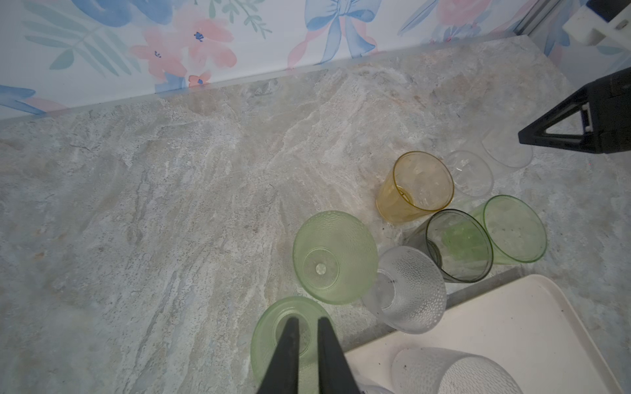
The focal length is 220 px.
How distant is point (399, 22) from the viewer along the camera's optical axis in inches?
17.22

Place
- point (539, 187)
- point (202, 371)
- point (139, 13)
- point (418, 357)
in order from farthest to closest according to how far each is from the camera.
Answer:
1. point (539, 187)
2. point (139, 13)
3. point (202, 371)
4. point (418, 357)

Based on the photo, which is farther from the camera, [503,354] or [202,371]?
[503,354]

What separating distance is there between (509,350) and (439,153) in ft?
0.882

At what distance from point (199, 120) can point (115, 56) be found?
5.31 inches

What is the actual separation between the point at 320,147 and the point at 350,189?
82 millimetres

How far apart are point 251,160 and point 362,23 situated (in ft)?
1.053

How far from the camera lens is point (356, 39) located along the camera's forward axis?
17.08 inches

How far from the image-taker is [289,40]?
388mm

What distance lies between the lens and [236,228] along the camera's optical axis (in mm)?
297

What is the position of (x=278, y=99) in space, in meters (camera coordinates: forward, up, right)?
(0.382, 0.165, -0.056)

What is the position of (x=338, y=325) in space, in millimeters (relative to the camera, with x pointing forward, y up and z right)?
(267, -140, 33)

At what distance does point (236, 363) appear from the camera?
0.799 ft

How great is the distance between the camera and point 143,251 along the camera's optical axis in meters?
0.275

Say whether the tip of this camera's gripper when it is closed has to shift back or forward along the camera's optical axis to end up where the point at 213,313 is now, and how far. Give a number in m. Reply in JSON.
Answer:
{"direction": "forward", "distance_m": 0.165}

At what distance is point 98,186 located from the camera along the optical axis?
29.9 cm

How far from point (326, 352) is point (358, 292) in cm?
12.6

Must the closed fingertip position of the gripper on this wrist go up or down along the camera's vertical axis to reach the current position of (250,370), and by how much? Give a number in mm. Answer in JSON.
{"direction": "down", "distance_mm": 122}

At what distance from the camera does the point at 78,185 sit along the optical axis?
0.973 feet

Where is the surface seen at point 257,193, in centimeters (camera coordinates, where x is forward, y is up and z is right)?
(31.7, 1.1, -7.7)

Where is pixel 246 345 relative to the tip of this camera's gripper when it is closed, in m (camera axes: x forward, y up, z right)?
(0.157, -0.101, -0.072)

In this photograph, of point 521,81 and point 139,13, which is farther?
point 521,81

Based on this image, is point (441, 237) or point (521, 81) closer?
point (441, 237)

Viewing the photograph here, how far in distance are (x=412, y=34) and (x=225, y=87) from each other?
40.1cm

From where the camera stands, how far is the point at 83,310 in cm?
24.7

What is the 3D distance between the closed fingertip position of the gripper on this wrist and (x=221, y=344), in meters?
0.209

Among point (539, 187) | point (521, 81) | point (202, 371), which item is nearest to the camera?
point (202, 371)
